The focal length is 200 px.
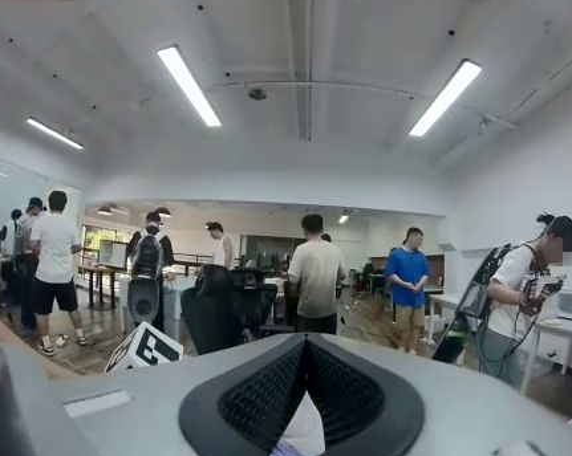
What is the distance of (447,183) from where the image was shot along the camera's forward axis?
3086mm

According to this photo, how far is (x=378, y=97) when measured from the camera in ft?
7.463

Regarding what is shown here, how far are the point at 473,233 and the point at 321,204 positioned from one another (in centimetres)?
264.5

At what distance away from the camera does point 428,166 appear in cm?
316.6

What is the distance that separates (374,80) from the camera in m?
2.023

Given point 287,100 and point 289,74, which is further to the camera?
point 287,100

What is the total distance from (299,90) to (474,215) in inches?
132.25

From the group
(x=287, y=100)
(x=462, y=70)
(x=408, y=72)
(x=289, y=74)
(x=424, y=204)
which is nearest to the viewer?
(x=462, y=70)

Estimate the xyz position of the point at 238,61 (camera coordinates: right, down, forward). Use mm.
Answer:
(-650, -2103, 2129)

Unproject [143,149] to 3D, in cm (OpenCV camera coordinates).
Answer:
(-313.8, -172.3, 384.7)

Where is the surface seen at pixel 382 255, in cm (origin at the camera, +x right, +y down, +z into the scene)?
(244.6, 69.1, 469.8)

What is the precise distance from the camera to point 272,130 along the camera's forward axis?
3.495 meters

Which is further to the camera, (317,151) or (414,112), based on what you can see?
(317,151)

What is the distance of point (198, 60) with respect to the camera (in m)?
2.089

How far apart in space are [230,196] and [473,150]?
428.2 cm

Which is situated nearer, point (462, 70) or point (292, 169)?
point (462, 70)

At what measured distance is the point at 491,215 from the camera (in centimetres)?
211.1

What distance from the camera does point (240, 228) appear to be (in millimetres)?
5144

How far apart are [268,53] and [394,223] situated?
443.7 cm

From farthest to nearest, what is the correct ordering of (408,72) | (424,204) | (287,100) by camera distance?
(424,204)
(287,100)
(408,72)

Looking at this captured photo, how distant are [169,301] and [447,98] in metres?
4.311

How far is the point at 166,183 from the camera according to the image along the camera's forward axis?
3685 millimetres

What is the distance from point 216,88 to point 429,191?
12.104 feet
